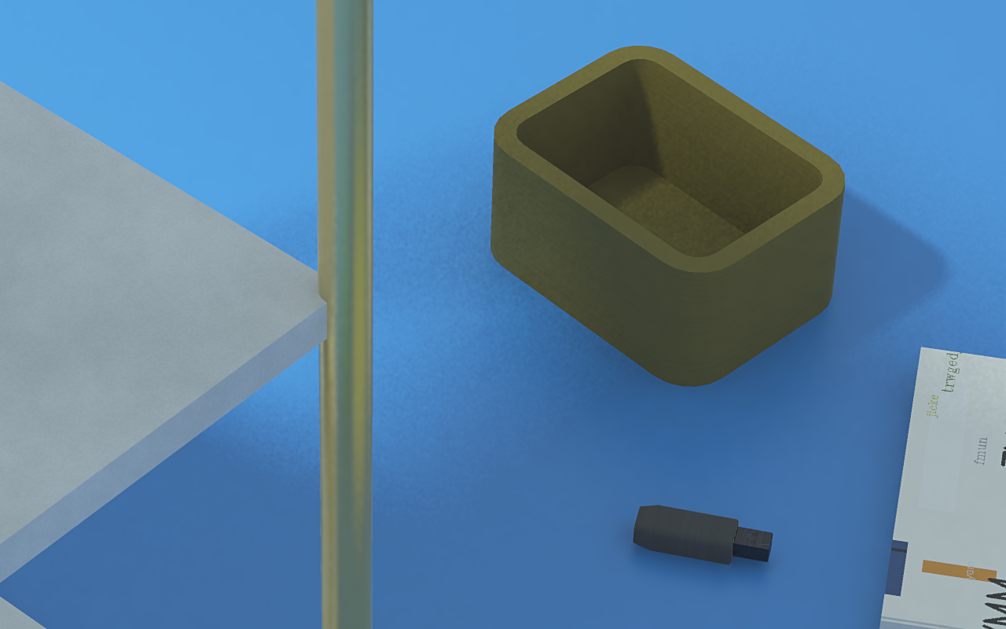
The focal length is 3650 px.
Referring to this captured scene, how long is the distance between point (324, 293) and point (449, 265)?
0.372 m

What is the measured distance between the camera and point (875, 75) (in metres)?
1.408

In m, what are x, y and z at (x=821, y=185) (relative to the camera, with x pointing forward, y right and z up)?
(1.275, 0.111, 0.045)

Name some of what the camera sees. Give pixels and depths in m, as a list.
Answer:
- bin [679,192]: 1.349 m

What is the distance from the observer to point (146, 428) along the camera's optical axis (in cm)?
91.4

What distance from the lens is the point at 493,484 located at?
1237 mm

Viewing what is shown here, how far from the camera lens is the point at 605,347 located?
4.231 feet

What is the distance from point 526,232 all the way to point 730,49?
0.531 feet

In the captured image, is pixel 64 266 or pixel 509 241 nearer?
pixel 64 266

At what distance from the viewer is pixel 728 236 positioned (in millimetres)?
1331

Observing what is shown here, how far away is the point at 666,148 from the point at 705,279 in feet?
0.374

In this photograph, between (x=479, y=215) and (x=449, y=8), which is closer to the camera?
(x=479, y=215)

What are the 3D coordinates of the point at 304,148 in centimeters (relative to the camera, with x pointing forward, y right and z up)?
(136.7, -7.4, 6.2)

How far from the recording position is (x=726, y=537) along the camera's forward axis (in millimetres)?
1206

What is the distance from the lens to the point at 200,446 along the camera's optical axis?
1247mm

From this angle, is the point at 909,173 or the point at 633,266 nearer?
the point at 633,266

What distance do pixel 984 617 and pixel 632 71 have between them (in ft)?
0.859

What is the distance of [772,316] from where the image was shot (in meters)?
1.282
